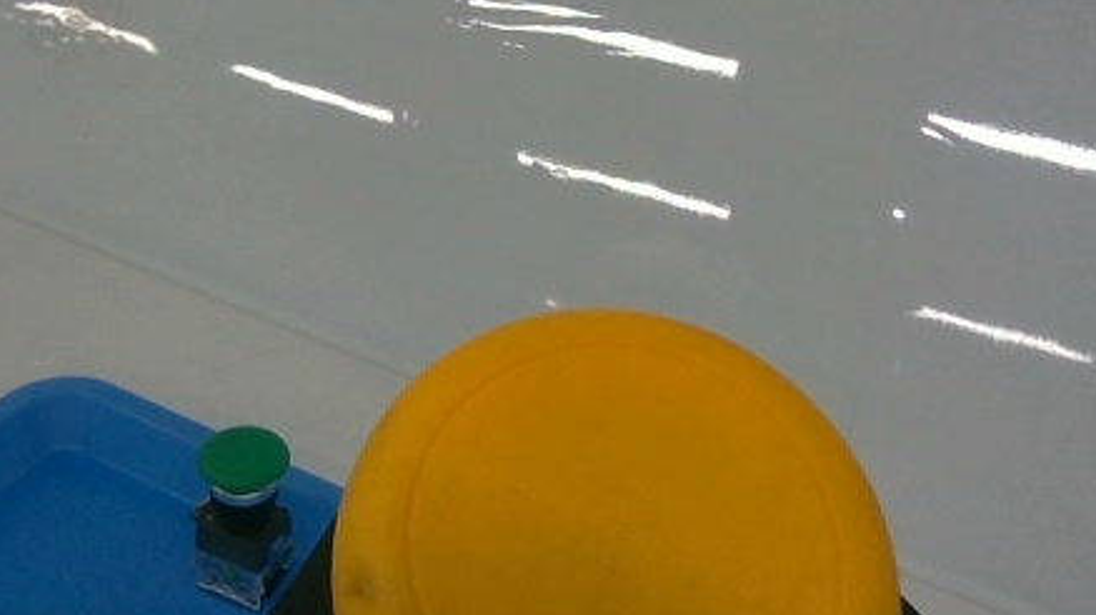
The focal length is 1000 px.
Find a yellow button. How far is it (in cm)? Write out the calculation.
Position in the image: (619, 558)
Endpoints: (334, 565), (894, 565)
Span in pixels = 894 - 334 = 560 px
Actual span ~ 3.7 cm
Depth = focal length * actual span / span in pixels = 1000 * 3.7 / 560 = 6.6 cm
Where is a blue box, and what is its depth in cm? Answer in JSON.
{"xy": [33, 496], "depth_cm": 48.1}
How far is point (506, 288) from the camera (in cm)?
60.4
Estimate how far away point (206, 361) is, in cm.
59.9
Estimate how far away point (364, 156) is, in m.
0.637
